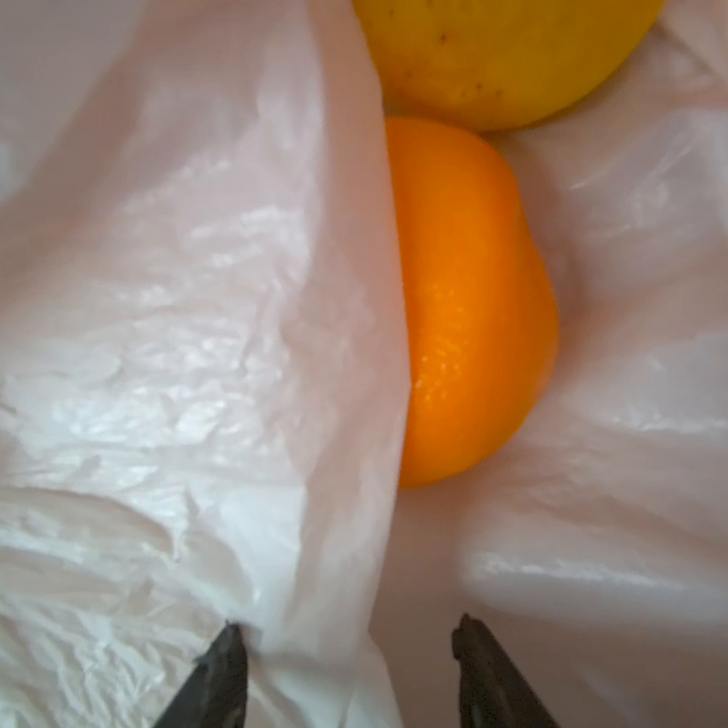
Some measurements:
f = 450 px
Is it at most 5cm in a straight line from the gripper's fingertips to the orange fruit @ <477, 282>?
no

From the orange fruit @ <477, 282> to the round yellow fruit @ <485, 65>: what is the 3D move in camera-relative left/right, up/down and forward/back? (Unit: cm) Use signs: + is right and down and forward.
0.3, -3.8, 0.6

